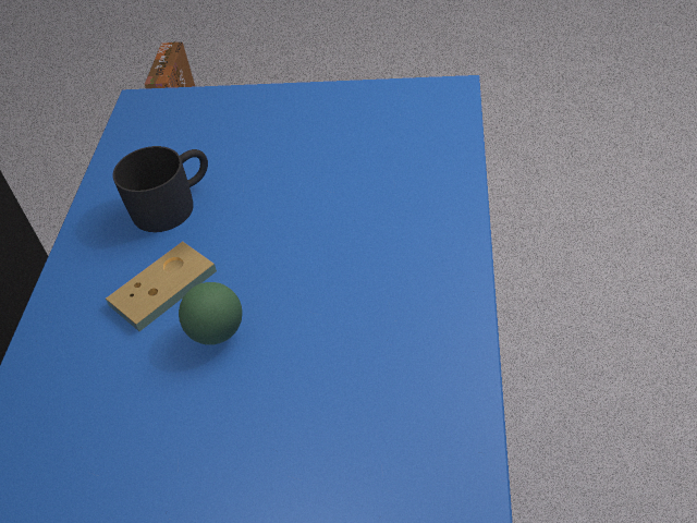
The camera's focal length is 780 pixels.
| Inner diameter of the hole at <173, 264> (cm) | 2.4 |
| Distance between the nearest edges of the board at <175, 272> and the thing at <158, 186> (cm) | 4.1 |
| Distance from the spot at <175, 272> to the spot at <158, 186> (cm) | 10.6 |
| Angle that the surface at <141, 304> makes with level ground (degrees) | 0 |
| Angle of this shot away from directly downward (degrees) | 43 |
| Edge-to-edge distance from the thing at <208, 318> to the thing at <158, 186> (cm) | 14.8 |
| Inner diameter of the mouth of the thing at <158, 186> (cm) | 7.9 |
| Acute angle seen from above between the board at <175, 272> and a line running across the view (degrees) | 47 |
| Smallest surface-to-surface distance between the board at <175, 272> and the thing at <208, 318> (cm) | 4.0 |
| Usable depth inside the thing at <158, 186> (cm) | 6.3 |
